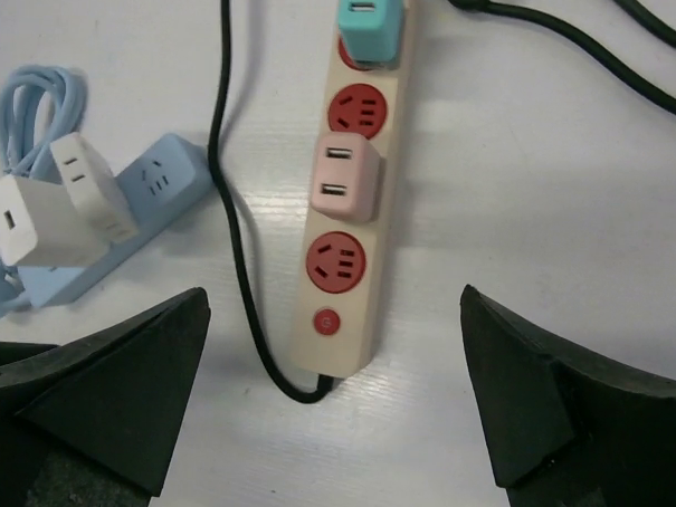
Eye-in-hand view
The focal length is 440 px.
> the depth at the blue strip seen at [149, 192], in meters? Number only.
0.309
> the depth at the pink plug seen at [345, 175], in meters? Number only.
0.224
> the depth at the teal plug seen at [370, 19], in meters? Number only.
0.211
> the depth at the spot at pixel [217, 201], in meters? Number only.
0.322
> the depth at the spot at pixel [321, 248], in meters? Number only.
0.260
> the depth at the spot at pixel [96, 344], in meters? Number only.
0.097
